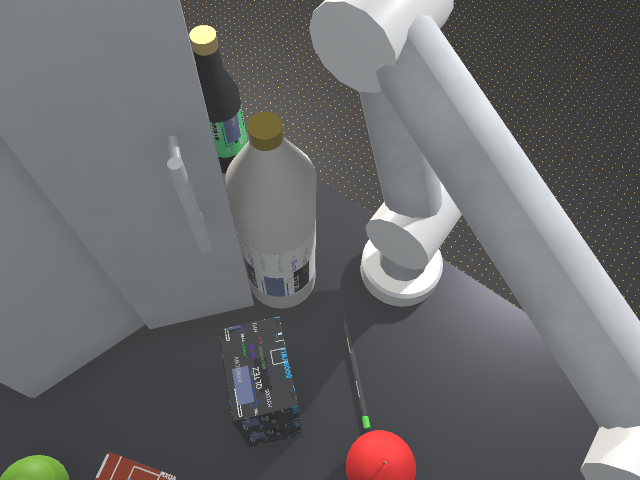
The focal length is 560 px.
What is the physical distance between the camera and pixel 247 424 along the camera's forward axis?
0.534m

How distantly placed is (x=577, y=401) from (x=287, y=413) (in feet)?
1.217

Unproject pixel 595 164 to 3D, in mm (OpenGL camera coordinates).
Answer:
(818, 224, -1671)

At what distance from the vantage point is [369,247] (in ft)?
2.405

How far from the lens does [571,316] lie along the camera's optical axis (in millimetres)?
373

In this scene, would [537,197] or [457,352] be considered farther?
[457,352]

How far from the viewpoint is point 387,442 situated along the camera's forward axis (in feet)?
1.941

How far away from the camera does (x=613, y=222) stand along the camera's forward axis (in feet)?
5.176

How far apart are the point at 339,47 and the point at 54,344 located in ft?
1.447

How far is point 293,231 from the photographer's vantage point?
0.559m

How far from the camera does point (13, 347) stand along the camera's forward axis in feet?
1.869

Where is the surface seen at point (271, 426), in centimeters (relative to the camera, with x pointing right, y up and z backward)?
(-4.9, -18.9, -57.0)

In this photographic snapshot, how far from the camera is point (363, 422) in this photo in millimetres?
657

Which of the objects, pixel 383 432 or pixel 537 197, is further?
pixel 383 432

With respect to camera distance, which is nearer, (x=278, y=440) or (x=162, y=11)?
(x=162, y=11)

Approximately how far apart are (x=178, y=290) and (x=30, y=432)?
24.3 centimetres

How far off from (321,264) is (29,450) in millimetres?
410
